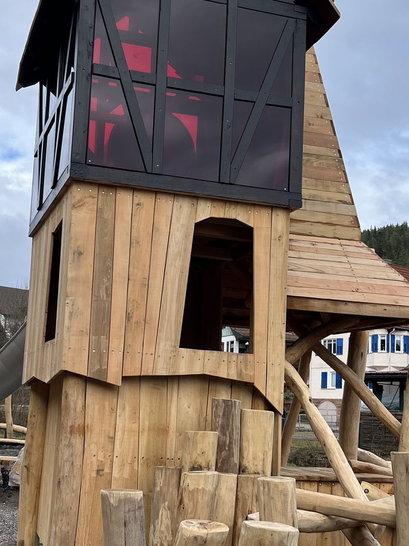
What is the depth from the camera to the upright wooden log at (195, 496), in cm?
416.0
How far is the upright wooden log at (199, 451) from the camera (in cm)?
482.0
